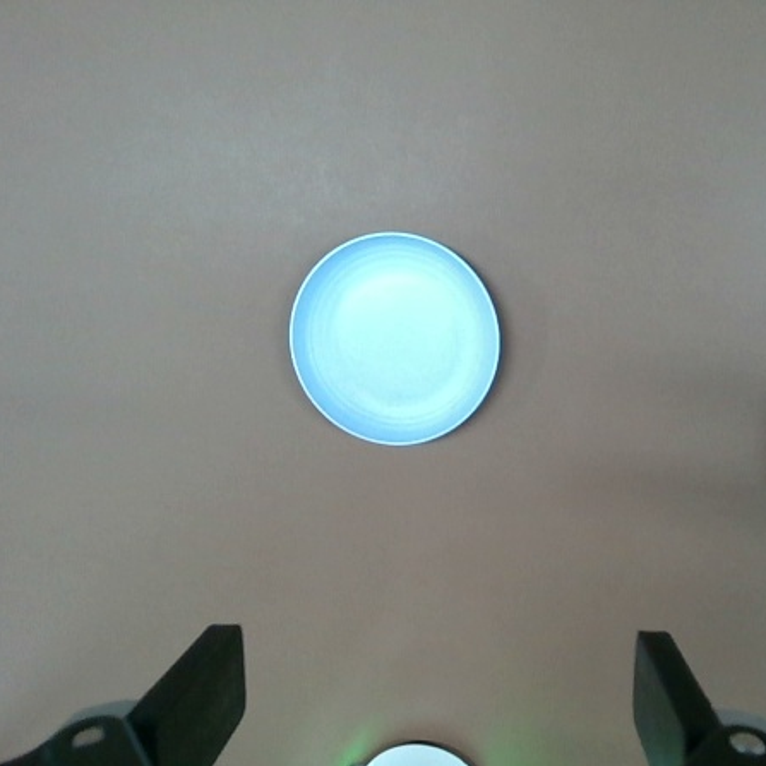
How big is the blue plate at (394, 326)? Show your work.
Physical span ~ 19.7 cm
Opposite edges: (394, 233), (394, 444)
Apparent span = 444 - 233 = 211 px
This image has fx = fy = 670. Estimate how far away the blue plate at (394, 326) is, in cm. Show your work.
Depth = focal length * physical span / apparent span = 670 * 19.7 / 211 = 62.6 cm
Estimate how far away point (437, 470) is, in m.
0.665
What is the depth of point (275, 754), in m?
0.753
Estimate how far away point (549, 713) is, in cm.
71.6
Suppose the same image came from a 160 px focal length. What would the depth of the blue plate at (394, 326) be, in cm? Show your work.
Depth = focal length * physical span / apparent span = 160 * 19.7 / 211 = 14.9 cm
